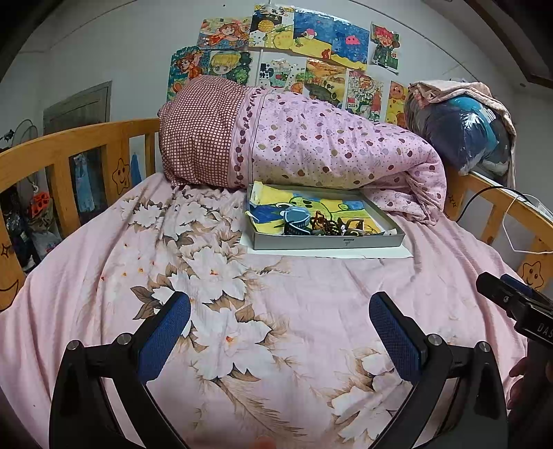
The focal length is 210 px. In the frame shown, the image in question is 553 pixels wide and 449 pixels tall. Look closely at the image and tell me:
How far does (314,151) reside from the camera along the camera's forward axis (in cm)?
50.8

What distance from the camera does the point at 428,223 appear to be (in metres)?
0.535

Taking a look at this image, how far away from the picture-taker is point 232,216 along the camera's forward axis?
0.451 m

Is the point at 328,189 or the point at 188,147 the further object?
the point at 328,189

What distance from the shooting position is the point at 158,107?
3.192 ft

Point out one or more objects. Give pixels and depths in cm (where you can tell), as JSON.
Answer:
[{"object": "blue watch-like band", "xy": [296, 216]}, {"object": "shallow grey box", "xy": [328, 241], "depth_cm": 39.1}, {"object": "rolled pink spotted quilt", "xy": [310, 149], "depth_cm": 50.7}]

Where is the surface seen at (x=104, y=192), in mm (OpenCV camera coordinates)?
(-451, -106, 408)

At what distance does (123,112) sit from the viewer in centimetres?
93.1

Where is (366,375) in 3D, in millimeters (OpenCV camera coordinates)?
(97, 156, 179)

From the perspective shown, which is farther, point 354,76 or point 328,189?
point 354,76

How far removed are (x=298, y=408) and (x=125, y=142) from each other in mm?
670

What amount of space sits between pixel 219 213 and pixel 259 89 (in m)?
0.476

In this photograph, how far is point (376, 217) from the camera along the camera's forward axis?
53.8 cm

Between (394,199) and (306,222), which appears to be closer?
(306,222)

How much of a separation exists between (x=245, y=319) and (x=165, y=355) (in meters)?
0.170

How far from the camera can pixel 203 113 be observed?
1.700 feet

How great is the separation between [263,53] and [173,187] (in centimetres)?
97.9

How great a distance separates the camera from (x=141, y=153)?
1091 millimetres
